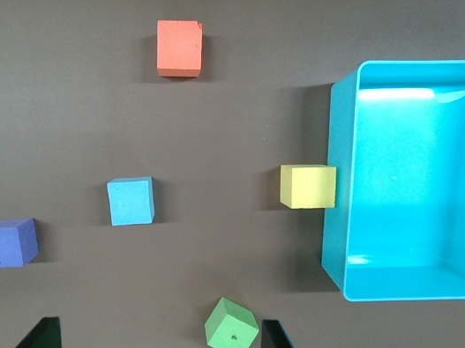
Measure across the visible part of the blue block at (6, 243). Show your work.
Real size ≈ 7.1 cm
Edge pixels: (4, 221), (9, 266)
Size in pixels = sqrt((9 - 4)^2 + (266 - 221)^2) = 45 px
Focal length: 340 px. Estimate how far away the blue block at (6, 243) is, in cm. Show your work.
Depth = focal length * real size / size in pixels = 340 * 7.1 / 45 = 53.6 cm
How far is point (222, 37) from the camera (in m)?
0.510
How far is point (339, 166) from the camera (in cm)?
49.5
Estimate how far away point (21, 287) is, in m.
0.574
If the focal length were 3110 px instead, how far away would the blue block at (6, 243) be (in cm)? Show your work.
Depth = focal length * real size / size in pixels = 3110 * 7.1 / 45 = 490.7 cm
